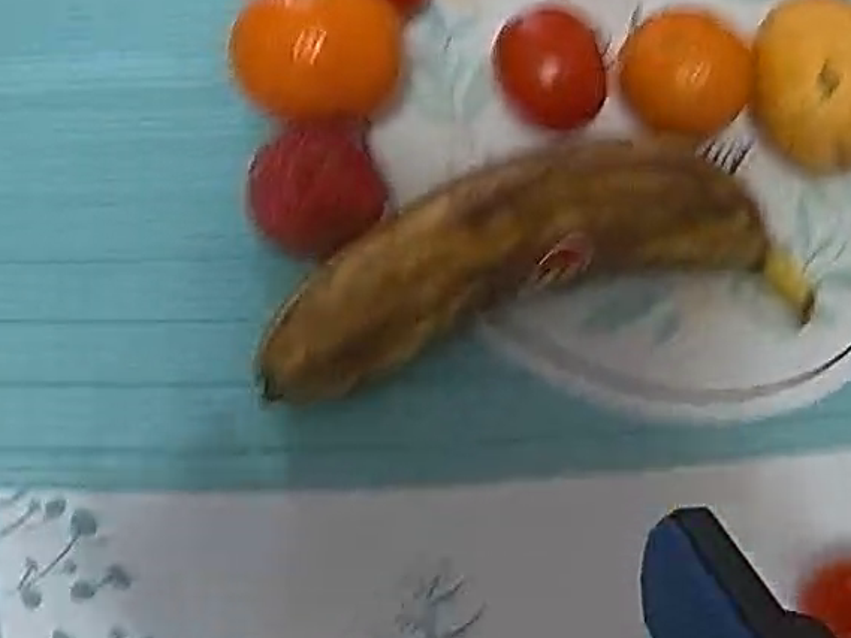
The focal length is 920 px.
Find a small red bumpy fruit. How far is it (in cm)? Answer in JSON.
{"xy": [320, 187], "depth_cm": 21.8}
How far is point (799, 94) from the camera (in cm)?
22.7
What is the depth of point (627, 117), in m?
0.260
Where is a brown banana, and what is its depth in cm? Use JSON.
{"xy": [561, 214], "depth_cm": 21.1}
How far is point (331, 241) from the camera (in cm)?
22.2
